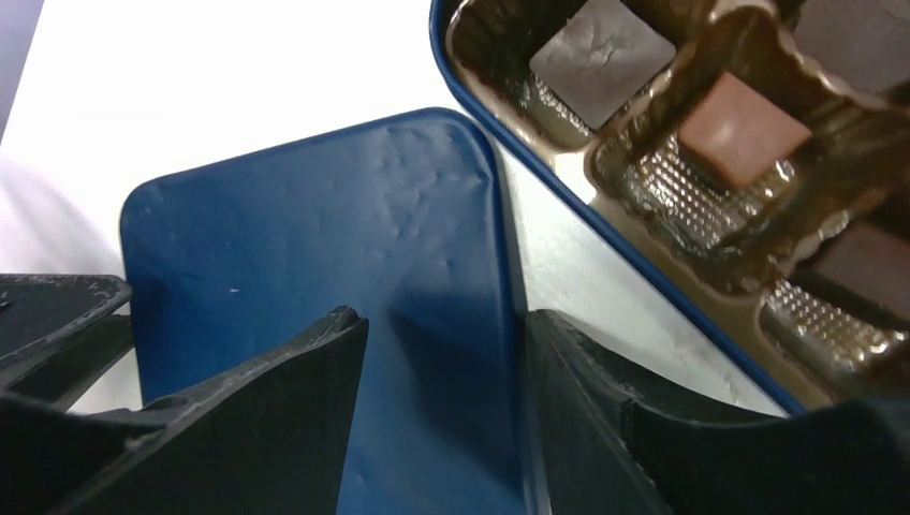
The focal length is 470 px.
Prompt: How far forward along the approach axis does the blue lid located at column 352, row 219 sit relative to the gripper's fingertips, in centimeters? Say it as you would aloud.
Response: four centimetres

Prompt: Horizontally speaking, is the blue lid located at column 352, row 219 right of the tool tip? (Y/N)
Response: N

